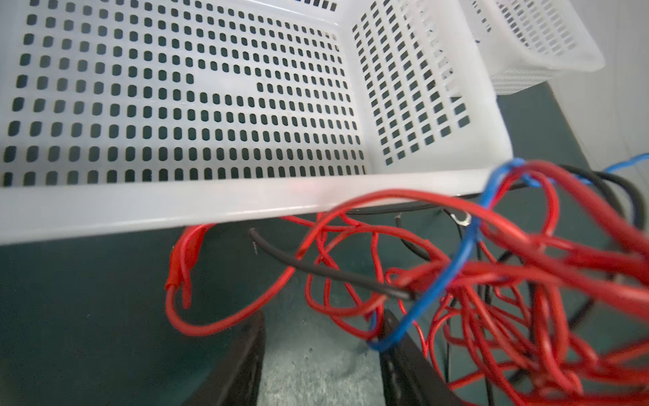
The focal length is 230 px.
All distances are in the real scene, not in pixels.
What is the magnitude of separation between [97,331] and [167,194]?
12.3 cm

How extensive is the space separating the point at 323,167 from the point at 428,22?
0.487 feet

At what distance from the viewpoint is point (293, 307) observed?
0.570ft

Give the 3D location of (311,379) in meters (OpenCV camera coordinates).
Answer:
(-0.010, 0.117, 0.166)

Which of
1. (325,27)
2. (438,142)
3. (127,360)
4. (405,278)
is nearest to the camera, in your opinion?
(405,278)

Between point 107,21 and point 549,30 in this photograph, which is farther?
point 549,30

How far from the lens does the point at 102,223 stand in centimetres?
6.1

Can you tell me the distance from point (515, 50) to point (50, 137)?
384 mm

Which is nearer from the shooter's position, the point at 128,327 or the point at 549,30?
the point at 128,327

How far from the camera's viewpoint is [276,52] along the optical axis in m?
0.224

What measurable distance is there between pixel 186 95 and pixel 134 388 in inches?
7.32

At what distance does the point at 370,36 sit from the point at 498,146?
17.0 centimetres

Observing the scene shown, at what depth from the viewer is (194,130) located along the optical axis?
17.5 cm

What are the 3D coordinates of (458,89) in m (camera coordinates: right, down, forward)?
(0.104, -0.082, 0.178)

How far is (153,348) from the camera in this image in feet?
0.448

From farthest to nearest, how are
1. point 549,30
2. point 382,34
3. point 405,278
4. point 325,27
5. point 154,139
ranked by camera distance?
point 549,30
point 325,27
point 382,34
point 154,139
point 405,278

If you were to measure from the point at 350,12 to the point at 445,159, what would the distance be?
0.196 metres

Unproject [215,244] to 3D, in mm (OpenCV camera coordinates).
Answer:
(-79, 28, 164)

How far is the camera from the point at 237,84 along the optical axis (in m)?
0.198

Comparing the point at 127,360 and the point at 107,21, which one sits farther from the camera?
the point at 107,21

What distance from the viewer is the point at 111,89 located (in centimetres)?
15.8

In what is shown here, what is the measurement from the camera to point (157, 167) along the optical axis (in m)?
0.156

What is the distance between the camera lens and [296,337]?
0.555 ft
